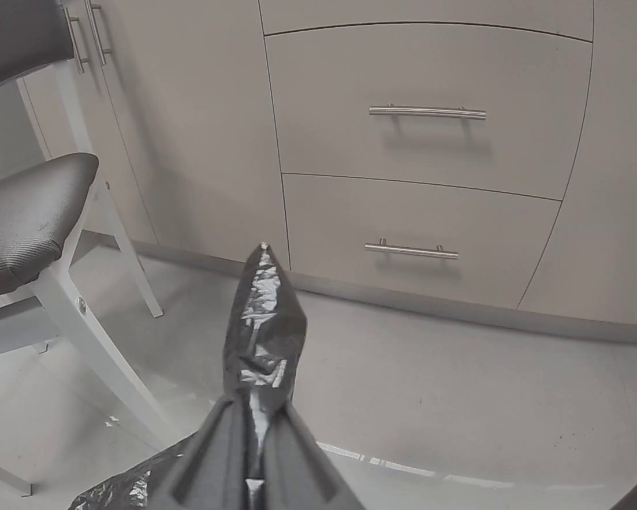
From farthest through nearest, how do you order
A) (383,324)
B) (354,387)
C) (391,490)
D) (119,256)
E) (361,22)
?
1. (119,256)
2. (383,324)
3. (354,387)
4. (391,490)
5. (361,22)

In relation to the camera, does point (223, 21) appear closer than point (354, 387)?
Yes

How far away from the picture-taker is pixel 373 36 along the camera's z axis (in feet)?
1.102

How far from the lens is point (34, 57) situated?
26.4 cm

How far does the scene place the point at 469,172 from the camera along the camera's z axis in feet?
1.367

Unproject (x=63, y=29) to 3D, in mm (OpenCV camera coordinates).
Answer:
(-373, -352, 272)

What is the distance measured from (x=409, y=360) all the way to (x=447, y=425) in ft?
0.477

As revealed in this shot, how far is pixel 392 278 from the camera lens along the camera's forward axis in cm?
57.1

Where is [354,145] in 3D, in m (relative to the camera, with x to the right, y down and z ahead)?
(0.058, -0.162, 0.439)

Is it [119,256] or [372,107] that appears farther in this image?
[119,256]

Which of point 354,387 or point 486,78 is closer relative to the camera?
point 486,78

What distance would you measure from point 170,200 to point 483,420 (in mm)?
763

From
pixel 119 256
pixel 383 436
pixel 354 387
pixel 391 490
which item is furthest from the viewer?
pixel 119 256

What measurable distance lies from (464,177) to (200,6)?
473mm

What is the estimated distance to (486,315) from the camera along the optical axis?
2.077 ft

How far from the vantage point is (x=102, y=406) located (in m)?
0.460

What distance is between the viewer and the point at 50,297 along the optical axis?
0.564 ft

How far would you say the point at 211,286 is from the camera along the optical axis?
0.756 metres

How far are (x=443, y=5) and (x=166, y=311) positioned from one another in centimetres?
80.2

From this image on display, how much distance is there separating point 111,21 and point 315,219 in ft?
1.800

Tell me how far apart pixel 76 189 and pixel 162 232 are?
45.1 cm

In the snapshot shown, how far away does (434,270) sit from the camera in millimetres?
536

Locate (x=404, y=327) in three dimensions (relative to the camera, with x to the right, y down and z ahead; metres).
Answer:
(0.190, 0.157, 0.657)
